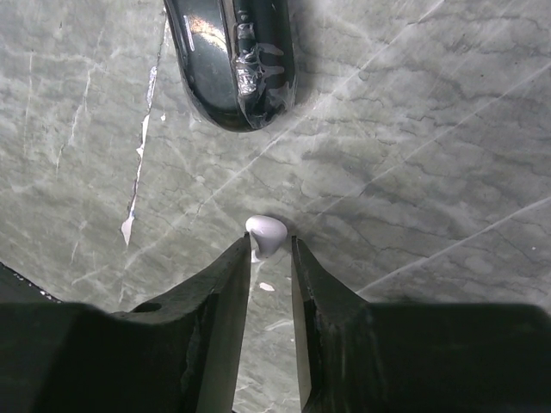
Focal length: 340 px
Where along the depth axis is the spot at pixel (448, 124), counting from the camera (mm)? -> About 112 millimetres from the camera.
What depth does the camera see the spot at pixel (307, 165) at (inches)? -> 5.4 inches.
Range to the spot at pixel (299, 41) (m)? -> 0.116 metres.
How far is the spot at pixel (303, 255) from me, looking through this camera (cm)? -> It's 12.1 centimetres away.
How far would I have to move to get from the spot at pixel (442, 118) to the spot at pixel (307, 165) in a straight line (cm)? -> Estimated: 5.1 centimetres.
